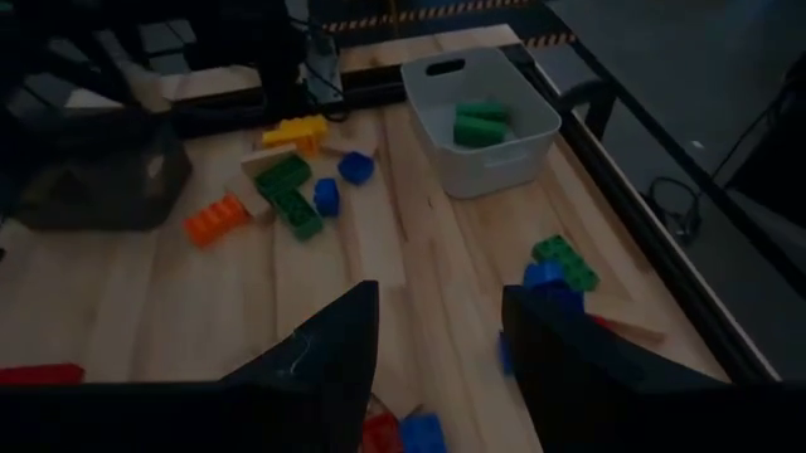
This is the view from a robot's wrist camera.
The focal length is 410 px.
Input: Would an arrow drawn from the gripper pointing toward the small blue brick seen at column 542, row 274 aim to the left or right?
[A] left
[B] right
Output: B
Input: Which way, left or right in the camera view, would the small blue brick seen at column 542, row 274 need to slide to close the horizontal gap with the small blue block seen at column 357, row 165?
[A] left
[B] right
Output: A
Input: If you convert top-origin pixel y to y-up coordinates using y' = height - y, which has the smaller y', the small blue brick seen at column 542, row 274 or the small blue block seen at column 357, row 165?
[A] the small blue block
[B] the small blue brick
Output: B
